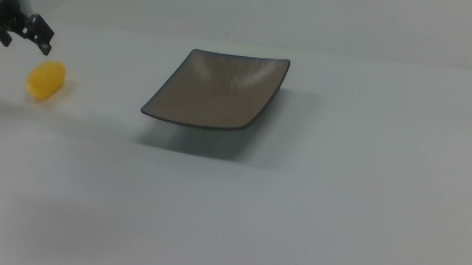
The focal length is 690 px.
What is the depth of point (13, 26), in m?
1.26
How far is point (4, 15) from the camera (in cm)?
121.2
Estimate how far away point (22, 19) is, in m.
1.25
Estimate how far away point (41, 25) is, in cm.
125.2
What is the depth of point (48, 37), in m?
1.27
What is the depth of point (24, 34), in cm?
126.5
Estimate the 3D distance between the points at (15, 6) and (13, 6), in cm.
0.7
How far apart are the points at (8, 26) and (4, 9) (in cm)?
5.4
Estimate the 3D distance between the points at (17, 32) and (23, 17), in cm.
3.3
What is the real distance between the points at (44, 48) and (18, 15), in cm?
9.2
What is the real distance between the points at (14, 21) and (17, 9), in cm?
2.3
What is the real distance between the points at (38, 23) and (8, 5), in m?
0.06
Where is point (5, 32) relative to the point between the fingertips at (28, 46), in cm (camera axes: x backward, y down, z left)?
0.2, -2.6, 4.4
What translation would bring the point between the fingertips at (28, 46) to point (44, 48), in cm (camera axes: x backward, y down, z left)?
3.6, 0.6, -3.9
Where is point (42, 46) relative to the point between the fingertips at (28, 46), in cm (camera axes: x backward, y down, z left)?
4.3, 0.2, -3.9
